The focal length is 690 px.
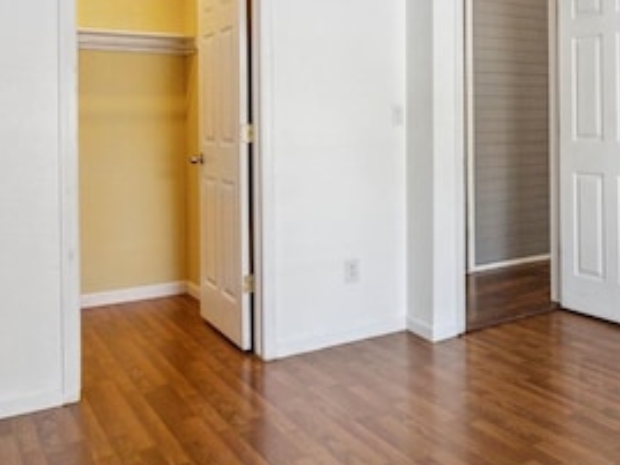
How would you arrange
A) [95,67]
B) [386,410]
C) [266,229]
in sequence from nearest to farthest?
[386,410] < [266,229] < [95,67]

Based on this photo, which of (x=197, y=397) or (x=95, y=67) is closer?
(x=197, y=397)

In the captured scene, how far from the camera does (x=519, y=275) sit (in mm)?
5264

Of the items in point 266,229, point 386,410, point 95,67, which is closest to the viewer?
point 386,410

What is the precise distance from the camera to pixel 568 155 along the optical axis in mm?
4054

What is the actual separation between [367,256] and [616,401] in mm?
1581

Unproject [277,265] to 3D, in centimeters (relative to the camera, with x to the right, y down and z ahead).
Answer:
(-14, 16, 370)

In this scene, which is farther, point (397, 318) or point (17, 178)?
point (397, 318)

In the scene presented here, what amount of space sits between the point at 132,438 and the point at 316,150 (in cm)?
159

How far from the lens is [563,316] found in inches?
162

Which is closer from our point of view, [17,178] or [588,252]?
[17,178]

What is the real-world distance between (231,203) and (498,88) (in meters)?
2.61

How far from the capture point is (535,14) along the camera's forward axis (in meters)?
5.42

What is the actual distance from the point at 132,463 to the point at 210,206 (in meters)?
1.82

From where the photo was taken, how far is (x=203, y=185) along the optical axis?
14.3 feet

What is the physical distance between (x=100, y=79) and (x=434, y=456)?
333 cm

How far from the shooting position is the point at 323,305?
384 cm

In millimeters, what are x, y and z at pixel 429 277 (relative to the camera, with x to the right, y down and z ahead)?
(669, 243, 3810)

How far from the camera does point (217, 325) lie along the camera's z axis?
13.8ft

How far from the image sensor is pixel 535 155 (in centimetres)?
562

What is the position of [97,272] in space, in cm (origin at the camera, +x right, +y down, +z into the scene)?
(-128, 22, 485)

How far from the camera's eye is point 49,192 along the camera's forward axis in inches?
126

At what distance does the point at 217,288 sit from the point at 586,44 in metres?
2.58
